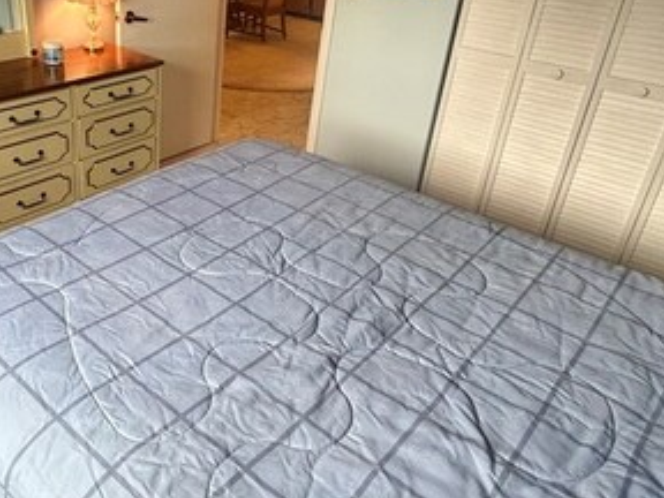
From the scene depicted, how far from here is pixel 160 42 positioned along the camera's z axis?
2918 millimetres

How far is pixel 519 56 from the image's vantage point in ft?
8.25

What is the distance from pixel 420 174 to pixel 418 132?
0.67 ft

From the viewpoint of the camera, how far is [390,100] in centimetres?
287

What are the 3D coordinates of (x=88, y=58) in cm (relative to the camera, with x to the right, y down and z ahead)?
(-115, -91, 250)

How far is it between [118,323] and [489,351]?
2.60 ft

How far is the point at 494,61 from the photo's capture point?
2.57 metres

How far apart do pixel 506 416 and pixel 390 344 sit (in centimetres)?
24

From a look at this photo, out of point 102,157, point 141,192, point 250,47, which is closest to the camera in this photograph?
point 141,192

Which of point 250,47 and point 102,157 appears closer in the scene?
point 102,157

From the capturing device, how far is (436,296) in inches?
59.9

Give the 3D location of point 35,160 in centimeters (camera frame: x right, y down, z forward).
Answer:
(-124, -37, 221)

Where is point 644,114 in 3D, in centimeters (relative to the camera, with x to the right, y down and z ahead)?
(111, -53, 242)

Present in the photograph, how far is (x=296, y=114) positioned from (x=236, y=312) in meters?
3.10

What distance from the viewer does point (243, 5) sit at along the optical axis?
5822mm

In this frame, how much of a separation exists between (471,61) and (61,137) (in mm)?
1803

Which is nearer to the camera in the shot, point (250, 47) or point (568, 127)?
point (568, 127)

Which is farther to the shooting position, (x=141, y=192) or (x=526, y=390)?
(x=141, y=192)

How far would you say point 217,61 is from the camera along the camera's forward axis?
130 inches

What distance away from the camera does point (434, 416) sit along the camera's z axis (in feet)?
3.91

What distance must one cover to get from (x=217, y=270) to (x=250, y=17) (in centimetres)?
517

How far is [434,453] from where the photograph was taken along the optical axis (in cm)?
112

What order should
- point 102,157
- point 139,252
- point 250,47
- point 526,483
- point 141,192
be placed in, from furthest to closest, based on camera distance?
point 250,47 → point 102,157 → point 141,192 → point 139,252 → point 526,483
